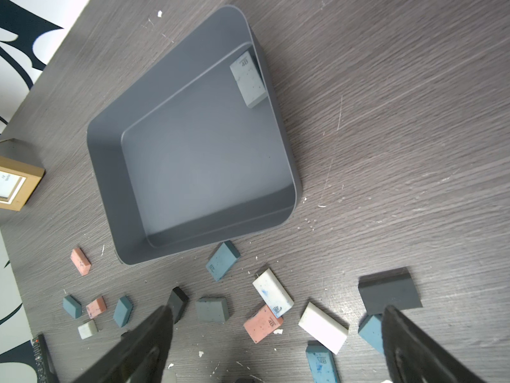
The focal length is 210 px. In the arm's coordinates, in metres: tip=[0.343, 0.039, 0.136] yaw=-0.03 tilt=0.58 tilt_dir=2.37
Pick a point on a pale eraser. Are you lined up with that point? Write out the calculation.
Pale eraser: pixel (317, 323)
Going straight down, the gripper lands at: (339, 239)
Offset right in the picture ≈ -0.018 m
Offset up in the picture ≈ -0.082 m
Picture right, in the arm's axes = (cos(yaw), sin(yaw)) = (cos(-0.03), sin(-0.03)) = (1.000, -0.030)
Picture up, in the arm's axes = (-sin(yaw), cos(yaw)) = (0.030, 1.000)
Move = offset right × picture right + offset up × picture up = -0.018 × (1.000, -0.030) + (-0.082) × (0.030, 1.000) = (-0.020, -0.081) m
Goal = tip + move = (0.343, 0.039) + (-0.020, -0.081) = (0.323, -0.042) m
Length of the move = √((-0.020)² + (-0.081)²) = 0.083 m
Lined up (within 0.02 m)? 0.083 ≥ 0.02, so no
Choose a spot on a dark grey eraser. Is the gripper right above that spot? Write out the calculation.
Dark grey eraser: pixel (388, 288)
Going straight down, the gripper lands at: (339, 239)
Offset right in the picture ≈ 0.044 m
Offset up in the picture ≈ -0.034 m
Picture right, in the arm's axes = (cos(yaw), sin(yaw)) = (cos(-0.03), sin(-0.03)) = (1.000, -0.030)
Picture up, in the arm's axes = (-sin(yaw), cos(yaw)) = (0.030, 1.000)
Move = offset right × picture right + offset up × picture up = 0.044 × (1.000, -0.030) + (-0.034) × (0.030, 1.000) = (0.043, -0.035) m
Goal = tip + move = (0.343, 0.039) + (0.043, -0.035) = (0.386, 0.004) m
Length of the move = √(0.043² + (-0.035)²) = 0.055 m
Lined up (within 0.02 m)? 0.055 ≥ 0.02, so no
